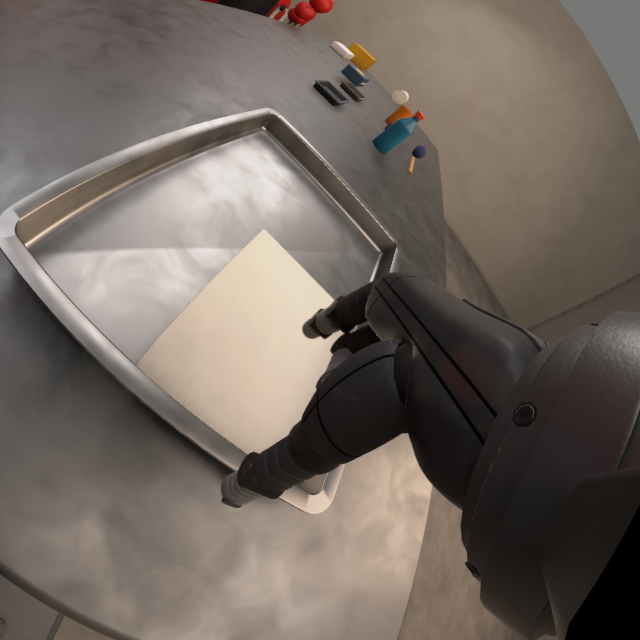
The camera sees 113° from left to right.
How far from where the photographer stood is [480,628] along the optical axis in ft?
4.53

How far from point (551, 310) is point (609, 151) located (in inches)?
111.92

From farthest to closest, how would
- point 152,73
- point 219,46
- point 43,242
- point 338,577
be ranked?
point 219,46
point 152,73
point 338,577
point 43,242

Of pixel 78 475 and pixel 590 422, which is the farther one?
pixel 78 475

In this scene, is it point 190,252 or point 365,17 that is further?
point 365,17

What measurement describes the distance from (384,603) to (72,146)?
569 mm

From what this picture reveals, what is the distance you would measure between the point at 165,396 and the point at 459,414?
0.571 feet

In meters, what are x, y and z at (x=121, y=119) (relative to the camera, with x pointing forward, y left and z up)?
(0.270, 0.225, 0.228)

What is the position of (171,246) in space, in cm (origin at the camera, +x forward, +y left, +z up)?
(25.9, 13.0, 6.5)

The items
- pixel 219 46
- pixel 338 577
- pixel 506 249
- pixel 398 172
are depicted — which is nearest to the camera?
pixel 338 577

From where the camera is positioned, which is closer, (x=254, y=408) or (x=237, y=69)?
(x=254, y=408)

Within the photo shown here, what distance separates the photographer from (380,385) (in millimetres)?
75

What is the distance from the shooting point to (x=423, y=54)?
115.57 inches

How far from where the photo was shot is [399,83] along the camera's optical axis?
3.30 meters

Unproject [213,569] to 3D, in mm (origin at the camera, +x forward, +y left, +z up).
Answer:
(176, 77, -180)

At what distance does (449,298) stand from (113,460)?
0.21 m

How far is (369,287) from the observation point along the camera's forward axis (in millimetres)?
126

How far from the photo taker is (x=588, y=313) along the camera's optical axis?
13.312 ft

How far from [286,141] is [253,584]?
0.55 m

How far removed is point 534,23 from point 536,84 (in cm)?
85.8

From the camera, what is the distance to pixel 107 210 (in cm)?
22.4

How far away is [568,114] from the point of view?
2699 millimetres

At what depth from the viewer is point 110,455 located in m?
0.17
